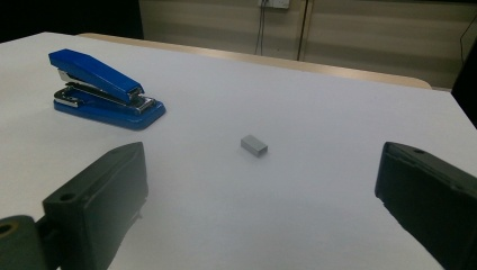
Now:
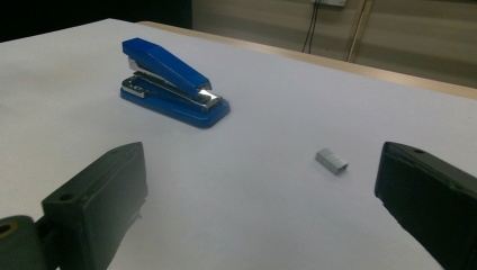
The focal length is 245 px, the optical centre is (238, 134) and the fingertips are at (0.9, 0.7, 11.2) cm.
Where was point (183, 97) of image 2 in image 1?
[117, 102]
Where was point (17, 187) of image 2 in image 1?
out of view
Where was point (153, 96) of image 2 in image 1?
[87, 104]
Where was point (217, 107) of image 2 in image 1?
[151, 109]
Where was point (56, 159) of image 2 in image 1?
out of view
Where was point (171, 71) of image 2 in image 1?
[101, 79]
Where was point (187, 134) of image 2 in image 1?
[122, 137]
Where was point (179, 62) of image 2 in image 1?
[109, 70]
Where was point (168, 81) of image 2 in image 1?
[100, 89]
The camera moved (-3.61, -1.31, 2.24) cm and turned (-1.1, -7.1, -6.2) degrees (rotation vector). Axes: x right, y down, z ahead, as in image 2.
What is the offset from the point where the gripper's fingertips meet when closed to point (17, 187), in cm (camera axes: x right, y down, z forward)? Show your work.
In image 1: out of view, so can't triangulate
Depth ≈ 18.2 cm
Right of the camera = (x − centre x) × depth ÷ focal length = (17 − 238) × 18.2 ÷ 245 = -16.4 cm
Down from the camera = (y − centre y) × depth ÷ focal length = (187 − 134) × 18.2 ÷ 245 = 3.9 cm
From the fingertips = (right, down, depth) − fingertips = (-16.4, 3.9, 18.2) − (0.9, 0.7, 11.2) = (-17.3, 3.2, 7.0) cm
Between the fingers? no
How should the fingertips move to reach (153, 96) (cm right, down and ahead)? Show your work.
In image 1: (87, 104)
Lens distortion: small
Corrected for the turn = (87, 104) rotated by (1.1, 7.1, 6.2) degrees = (130, 88)
Parallax in x = 130 − 153 = -23 px
Pixels from centre = 130 − 238 = -108 px
Depth = (focal length × move right − pixels from centre × move ahead) ÷ parallax = (245 × (-3.61) − (-108) × 2.24) ÷ (-23) = (-884.45 − (-241.92)) ÷ (-23) = -642.53 ÷ (-23) = 27.9 cm
Right of the camera = (x − centre x) × depth ÷ focal length = (153 − 238) × 27.9 ÷ 245 = -9.7 cm
Down from the camera = (y − centre y) × depth ÷ focal length = (96 − 134) × 27.9 ÷ 245 = -4.3 cm
From the fingertips = (right, down, depth) − fingertips = (-9.7, -4.3, 27.9) − (0.9, 0.7, 11.2) = (-10.6, -5.0, 16.7) cm
Between the fingers? no
